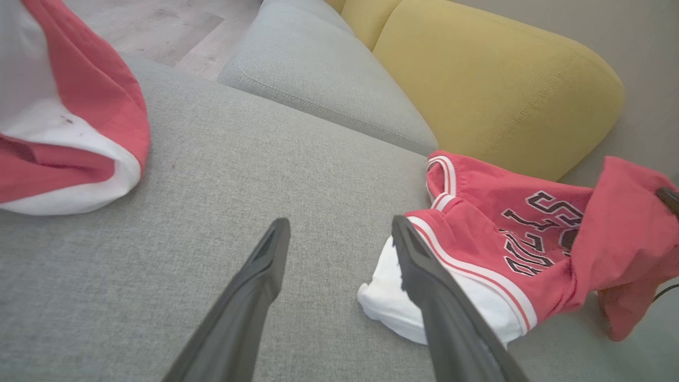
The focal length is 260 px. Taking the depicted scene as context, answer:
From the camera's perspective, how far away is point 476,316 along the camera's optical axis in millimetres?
65

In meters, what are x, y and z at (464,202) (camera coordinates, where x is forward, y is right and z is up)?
(0.255, 0.123, 0.000)

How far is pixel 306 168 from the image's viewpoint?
0.261 meters

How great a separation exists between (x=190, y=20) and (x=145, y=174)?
190.6 cm

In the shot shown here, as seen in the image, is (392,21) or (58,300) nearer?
(58,300)

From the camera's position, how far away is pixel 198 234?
0.165 meters

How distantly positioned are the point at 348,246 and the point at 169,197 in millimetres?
134

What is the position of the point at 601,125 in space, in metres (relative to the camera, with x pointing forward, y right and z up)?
(0.589, 0.626, 0.184)

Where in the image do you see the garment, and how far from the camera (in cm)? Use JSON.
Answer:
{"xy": [510, 239], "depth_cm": 28.4}

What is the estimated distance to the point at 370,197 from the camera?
0.270 meters

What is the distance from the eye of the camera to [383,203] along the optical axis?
0.271 m

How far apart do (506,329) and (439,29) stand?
3.366 feet

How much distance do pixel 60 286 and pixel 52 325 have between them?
0.062 feet

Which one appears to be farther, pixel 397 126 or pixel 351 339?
pixel 397 126

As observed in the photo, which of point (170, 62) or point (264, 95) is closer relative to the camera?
point (264, 95)

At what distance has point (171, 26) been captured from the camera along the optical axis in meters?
1.364

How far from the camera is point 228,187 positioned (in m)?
0.202

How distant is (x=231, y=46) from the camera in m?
1.506
